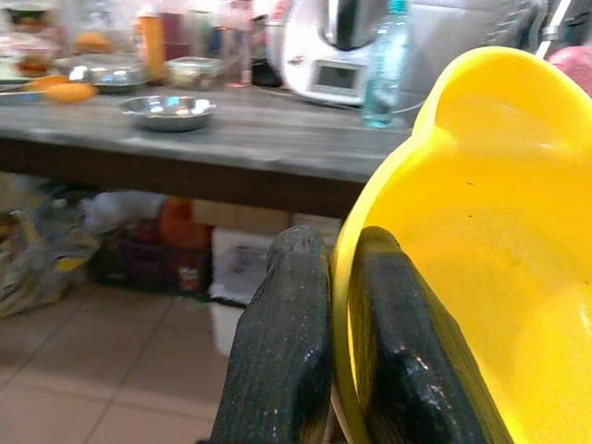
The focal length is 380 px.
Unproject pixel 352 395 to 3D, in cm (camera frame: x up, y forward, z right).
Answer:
(-3.4, 7.0, 1.1)

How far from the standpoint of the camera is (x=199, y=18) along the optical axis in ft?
3.431

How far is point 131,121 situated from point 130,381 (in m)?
0.718

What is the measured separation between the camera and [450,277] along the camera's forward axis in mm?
144

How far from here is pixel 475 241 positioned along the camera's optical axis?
148 mm

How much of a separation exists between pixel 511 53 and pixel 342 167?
0.395 meters

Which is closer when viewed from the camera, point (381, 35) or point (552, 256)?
point (552, 256)

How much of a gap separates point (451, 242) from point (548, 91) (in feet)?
0.204

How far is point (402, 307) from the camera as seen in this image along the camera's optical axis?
0.063 meters

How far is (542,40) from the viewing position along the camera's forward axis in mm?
706

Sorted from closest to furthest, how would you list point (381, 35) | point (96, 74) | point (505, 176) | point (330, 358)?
point (330, 358) → point (505, 176) → point (381, 35) → point (96, 74)

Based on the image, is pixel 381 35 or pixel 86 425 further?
pixel 86 425

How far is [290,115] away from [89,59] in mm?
470

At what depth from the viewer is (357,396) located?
2.76 inches

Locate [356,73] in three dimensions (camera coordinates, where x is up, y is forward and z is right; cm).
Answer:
(32.5, 84.1, 14.1)

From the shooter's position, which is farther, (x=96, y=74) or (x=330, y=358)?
(x=96, y=74)

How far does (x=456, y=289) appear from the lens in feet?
0.471

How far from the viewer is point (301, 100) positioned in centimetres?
89.5

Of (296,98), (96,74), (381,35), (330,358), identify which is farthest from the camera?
(296,98)

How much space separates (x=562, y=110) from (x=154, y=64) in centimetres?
92.8

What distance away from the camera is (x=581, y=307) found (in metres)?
0.143

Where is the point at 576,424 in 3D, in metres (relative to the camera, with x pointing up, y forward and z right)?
(-0.070, 0.125, 0.096)

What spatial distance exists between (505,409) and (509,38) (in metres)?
0.936
